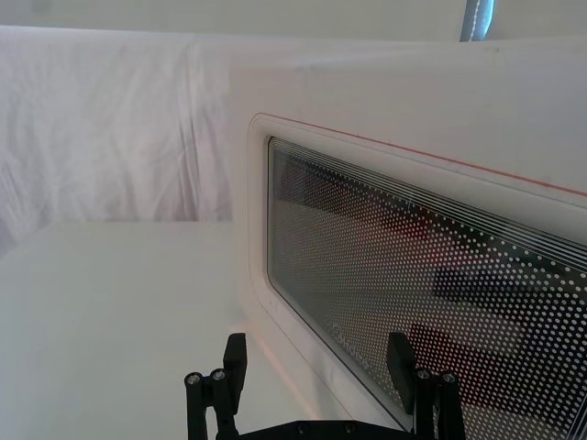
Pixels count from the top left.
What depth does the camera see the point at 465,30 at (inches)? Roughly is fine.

34 inches

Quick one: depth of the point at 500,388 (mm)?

156 millimetres

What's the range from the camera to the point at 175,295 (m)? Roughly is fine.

0.42 metres

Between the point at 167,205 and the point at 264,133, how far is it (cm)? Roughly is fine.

46 centimetres

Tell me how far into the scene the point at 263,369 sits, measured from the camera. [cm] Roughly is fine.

32 centimetres

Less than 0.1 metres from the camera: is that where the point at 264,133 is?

no

